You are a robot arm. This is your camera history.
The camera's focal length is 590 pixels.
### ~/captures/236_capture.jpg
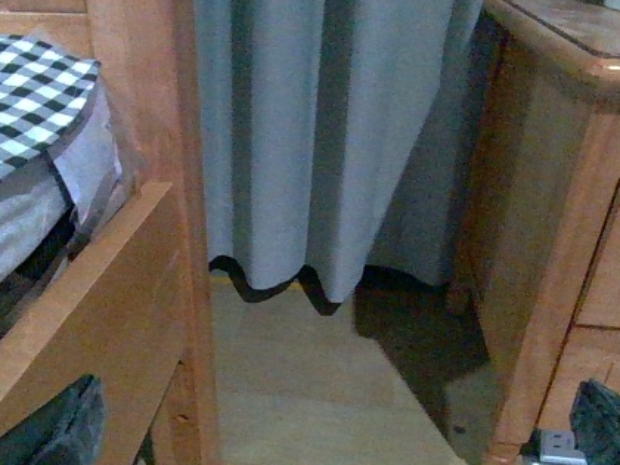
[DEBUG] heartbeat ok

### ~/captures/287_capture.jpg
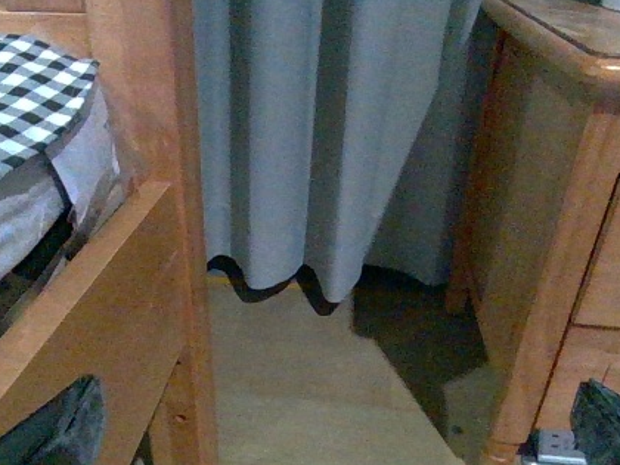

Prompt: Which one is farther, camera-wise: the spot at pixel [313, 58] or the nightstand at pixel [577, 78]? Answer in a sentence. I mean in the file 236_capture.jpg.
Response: When the spot at pixel [313, 58] and the nightstand at pixel [577, 78] are compared by camera distance, the farther is the spot at pixel [313, 58].

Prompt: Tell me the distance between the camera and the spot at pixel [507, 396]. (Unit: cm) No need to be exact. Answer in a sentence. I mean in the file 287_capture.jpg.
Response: Looking through the camera, the spot at pixel [507, 396] is about 61 centimetres away.

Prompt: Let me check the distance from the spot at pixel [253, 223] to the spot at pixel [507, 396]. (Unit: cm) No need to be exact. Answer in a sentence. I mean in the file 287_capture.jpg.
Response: Taking depth into account, the spot at pixel [253, 223] and the spot at pixel [507, 396] are 46 centimetres apart.

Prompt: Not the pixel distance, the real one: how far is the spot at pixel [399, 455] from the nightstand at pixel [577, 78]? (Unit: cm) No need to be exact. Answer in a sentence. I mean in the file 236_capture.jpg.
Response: The distance separating the spot at pixel [399, 455] and the nightstand at pixel [577, 78] is roughly 48 centimetres.

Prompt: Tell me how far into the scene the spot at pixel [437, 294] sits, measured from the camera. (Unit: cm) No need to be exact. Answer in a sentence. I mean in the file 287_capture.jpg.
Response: The spot at pixel [437, 294] lies at roughly 103 centimetres from the camera.

